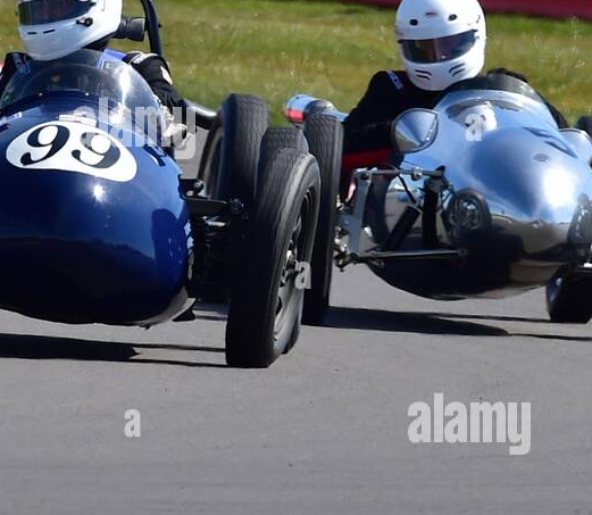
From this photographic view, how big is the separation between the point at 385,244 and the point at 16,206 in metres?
3.15

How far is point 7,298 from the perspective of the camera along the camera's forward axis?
15.6 m

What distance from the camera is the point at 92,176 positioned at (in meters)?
15.5

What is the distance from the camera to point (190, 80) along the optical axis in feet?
96.0

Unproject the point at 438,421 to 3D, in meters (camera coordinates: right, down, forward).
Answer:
(0.37, 0.43, 15.09)

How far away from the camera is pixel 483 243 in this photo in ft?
58.5

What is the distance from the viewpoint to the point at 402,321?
1894 centimetres

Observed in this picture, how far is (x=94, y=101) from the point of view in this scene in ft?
54.2

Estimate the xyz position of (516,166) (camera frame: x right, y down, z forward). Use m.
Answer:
(0.69, -0.28, 17.90)

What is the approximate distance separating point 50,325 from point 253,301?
1871 mm

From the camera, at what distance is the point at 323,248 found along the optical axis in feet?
56.9

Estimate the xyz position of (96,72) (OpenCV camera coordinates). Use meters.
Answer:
(-0.59, -0.54, 16.77)

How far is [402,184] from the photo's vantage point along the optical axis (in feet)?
60.7

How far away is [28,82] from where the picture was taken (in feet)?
55.6
